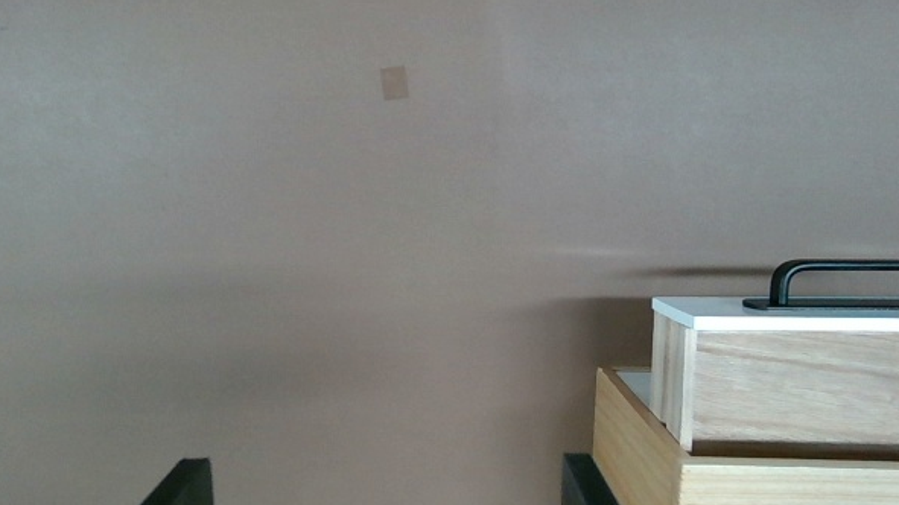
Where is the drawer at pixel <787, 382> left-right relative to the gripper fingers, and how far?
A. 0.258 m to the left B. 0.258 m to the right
B. 0.258 m to the right
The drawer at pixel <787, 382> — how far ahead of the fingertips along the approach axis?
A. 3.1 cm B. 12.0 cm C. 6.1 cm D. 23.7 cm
D. 23.7 cm
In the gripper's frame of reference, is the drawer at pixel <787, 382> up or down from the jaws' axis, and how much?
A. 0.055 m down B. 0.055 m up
A. 0.055 m down
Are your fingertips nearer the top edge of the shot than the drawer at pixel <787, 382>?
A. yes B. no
B. no
